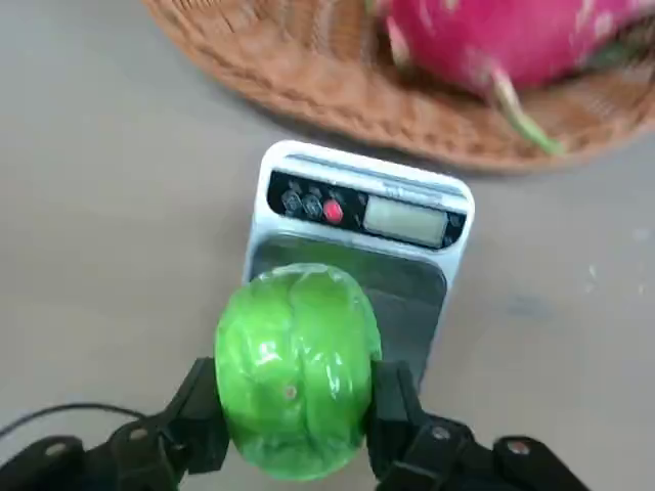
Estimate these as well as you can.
Looking at the point at column 455, row 43 and the point at column 533, row 278, what sits nearer the lens is the point at column 455, row 43.
The camera sees the point at column 630, row 291 at a depth of 29.9 centimeters.
A straight line from the point at column 533, row 278 to the point at column 630, row 291 would be 7.6 centimeters long.
The range from the camera to the point at column 16, row 249 is 30.6 centimeters.
Looking through the camera, the point at column 18, row 248 is about 30.6 centimeters away.
The camera's distance to the point at column 161, row 157 comes out to 28.6 centimeters.
The actual distance between the point at column 540, row 259 and the point at column 16, row 249 is close to 40.3 centimeters.
The estimated depth of the point at column 540, row 259 from the camera is 29.6 centimeters.
